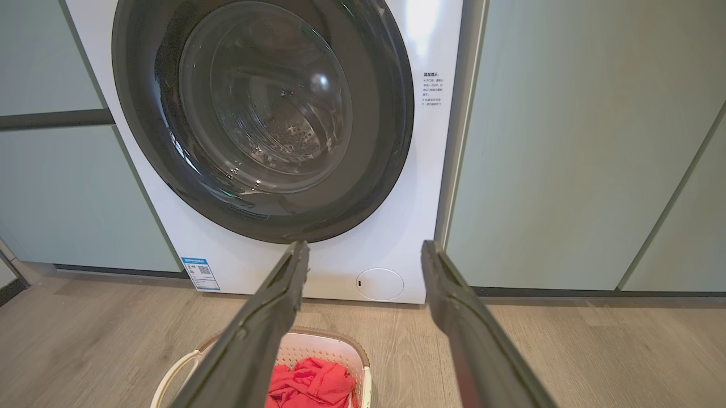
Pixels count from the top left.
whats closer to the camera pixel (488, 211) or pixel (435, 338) That would be pixel (488, 211).
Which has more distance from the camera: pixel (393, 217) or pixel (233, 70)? The farther one is pixel (393, 217).
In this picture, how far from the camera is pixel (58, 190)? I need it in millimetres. It's roughly 614 millimetres from the lens.
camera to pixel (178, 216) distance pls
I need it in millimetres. Maybe 605 millimetres.
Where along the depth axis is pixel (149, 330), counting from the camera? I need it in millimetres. Close to 669 millimetres.
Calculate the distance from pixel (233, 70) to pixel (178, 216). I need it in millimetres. I get 349 millimetres.
